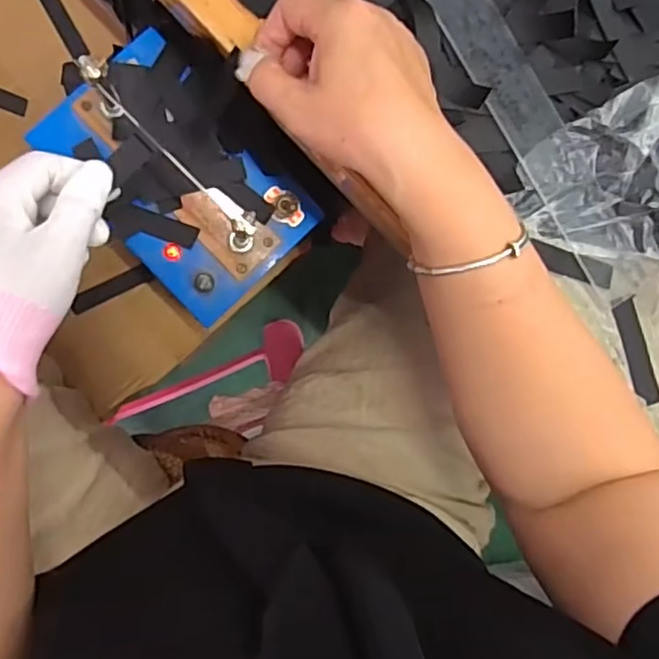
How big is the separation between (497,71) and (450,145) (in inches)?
4.52

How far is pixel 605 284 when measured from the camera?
16.59 inches

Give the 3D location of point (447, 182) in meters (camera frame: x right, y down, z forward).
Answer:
(0.055, -0.069, 0.299)

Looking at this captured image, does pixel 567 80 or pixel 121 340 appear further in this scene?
pixel 121 340

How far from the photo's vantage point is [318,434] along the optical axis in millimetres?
511

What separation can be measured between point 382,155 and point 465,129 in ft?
0.388

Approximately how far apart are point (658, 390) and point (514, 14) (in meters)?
0.255

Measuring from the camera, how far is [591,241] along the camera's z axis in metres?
0.411

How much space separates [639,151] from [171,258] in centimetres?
30.4

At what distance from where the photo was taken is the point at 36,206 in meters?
0.326

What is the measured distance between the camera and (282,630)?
260 mm

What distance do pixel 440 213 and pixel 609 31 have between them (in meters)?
0.203

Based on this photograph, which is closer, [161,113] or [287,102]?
[287,102]

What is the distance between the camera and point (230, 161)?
0.419 meters

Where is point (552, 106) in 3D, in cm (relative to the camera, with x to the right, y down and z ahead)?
(13.8, -13.9, 39.3)

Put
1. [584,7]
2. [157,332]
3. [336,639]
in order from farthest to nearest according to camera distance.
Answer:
[157,332], [584,7], [336,639]

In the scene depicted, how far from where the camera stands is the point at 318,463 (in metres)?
0.502

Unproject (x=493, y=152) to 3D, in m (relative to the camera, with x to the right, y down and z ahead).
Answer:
(0.101, -0.110, 0.394)

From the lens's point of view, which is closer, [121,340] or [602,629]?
[602,629]

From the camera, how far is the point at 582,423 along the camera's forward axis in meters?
0.328

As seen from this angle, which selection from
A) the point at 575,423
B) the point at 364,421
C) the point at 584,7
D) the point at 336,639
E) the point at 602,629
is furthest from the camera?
the point at 364,421

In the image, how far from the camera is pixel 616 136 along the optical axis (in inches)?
15.63

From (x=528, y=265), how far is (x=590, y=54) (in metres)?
0.170
